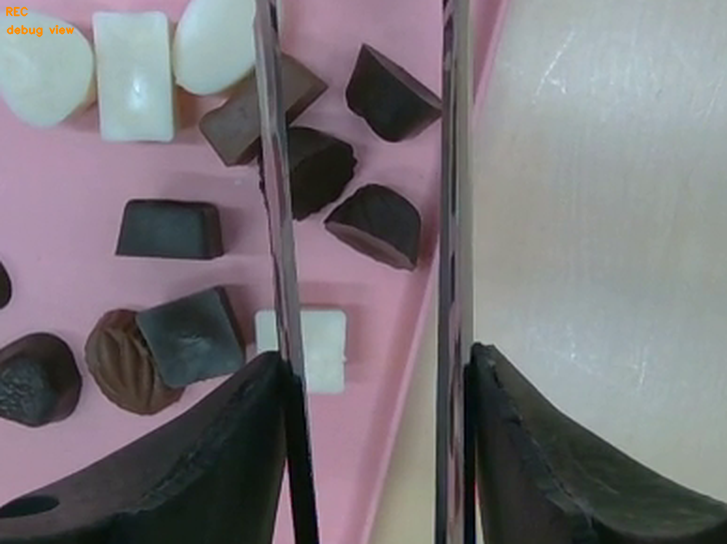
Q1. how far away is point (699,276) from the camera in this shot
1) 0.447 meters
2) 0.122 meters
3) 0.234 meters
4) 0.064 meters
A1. 3) 0.234 meters

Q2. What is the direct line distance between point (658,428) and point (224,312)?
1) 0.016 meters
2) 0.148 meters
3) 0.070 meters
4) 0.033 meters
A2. 2) 0.148 meters

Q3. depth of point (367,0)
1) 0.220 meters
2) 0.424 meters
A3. 1) 0.220 meters

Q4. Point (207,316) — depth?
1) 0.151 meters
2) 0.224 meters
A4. 2) 0.224 meters

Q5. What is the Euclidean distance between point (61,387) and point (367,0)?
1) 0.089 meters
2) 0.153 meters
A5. 2) 0.153 meters

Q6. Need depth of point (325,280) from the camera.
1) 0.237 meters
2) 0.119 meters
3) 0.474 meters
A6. 1) 0.237 meters

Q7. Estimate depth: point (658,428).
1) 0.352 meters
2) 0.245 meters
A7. 2) 0.245 meters

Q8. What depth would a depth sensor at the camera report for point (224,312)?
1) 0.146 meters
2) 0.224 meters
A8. 2) 0.224 meters

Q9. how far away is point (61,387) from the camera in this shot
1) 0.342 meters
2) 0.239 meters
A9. 2) 0.239 meters

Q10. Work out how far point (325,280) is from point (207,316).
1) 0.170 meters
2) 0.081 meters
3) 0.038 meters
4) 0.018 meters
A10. 3) 0.038 meters

